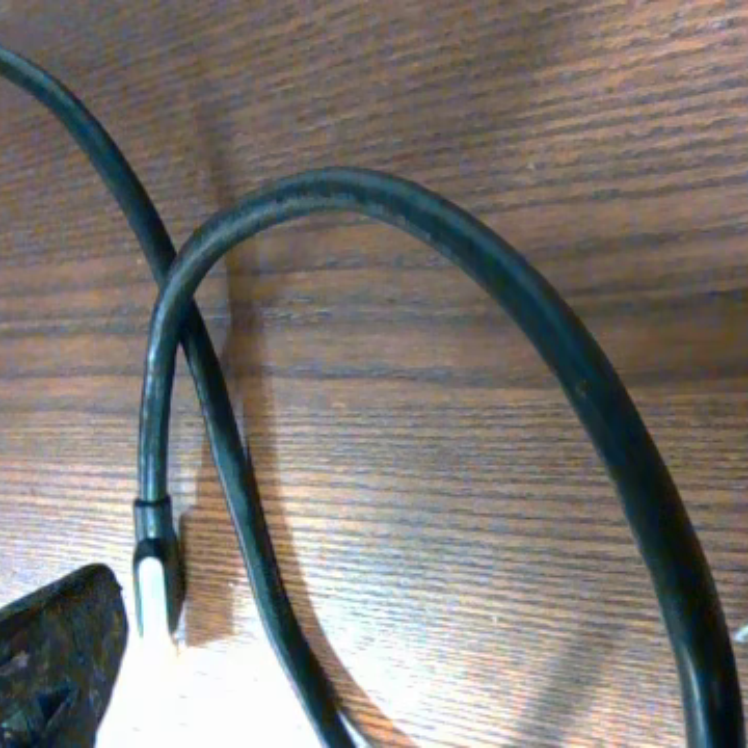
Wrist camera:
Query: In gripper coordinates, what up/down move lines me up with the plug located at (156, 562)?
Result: down 2.9 centimetres
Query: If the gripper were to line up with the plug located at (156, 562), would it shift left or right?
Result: left
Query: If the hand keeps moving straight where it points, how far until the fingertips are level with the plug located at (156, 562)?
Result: 4.6 centimetres
